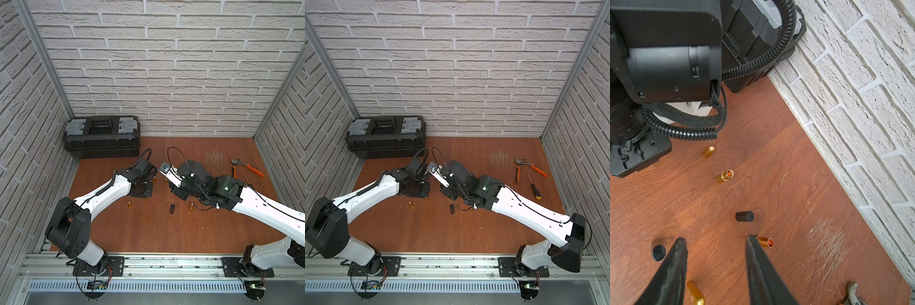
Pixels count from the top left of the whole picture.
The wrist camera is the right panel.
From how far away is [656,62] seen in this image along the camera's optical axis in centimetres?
8.1

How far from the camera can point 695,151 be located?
369 mm

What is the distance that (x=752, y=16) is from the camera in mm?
359

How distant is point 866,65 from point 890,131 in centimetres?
16.7

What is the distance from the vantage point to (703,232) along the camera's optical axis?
33.2 cm

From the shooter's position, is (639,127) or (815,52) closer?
(639,127)

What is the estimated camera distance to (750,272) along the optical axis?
0.283 ft

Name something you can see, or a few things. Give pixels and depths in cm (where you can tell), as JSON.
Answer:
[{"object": "open gold tube", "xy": [765, 241]}, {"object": "short black cylinder", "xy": [744, 216], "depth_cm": 35.9}]

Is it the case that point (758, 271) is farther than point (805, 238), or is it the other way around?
point (805, 238)

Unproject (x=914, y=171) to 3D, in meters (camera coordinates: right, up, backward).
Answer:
(0.364, -0.043, -0.540)

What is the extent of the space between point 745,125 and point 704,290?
0.360m

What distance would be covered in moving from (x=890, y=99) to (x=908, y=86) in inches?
1.46

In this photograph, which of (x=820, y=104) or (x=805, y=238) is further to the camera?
(x=820, y=104)

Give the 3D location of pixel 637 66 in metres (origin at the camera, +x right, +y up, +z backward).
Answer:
(-0.067, 0.043, -0.078)

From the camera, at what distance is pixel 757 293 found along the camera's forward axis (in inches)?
3.06

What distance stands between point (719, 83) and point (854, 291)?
593mm

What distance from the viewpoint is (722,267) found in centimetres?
33.6

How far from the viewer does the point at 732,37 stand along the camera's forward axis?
1.284 ft
